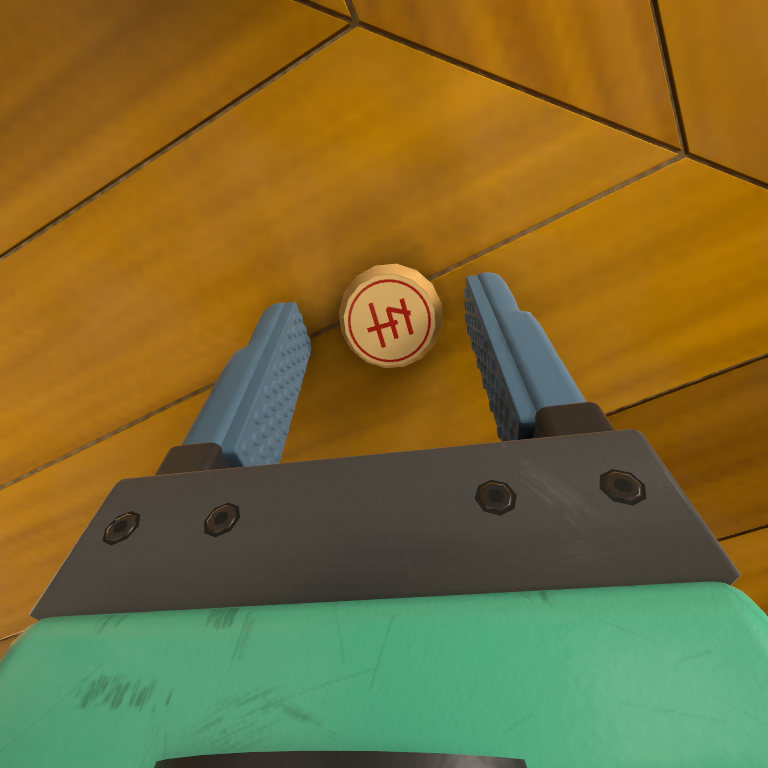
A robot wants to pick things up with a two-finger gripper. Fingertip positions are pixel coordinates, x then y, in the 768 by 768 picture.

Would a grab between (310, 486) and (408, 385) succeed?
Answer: No

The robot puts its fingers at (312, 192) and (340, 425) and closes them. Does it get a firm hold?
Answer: No

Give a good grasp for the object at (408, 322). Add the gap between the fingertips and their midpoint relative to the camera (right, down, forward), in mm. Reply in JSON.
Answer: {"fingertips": [[311, 285], [471, 338]], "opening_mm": 55, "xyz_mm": [3, -24, 123]}

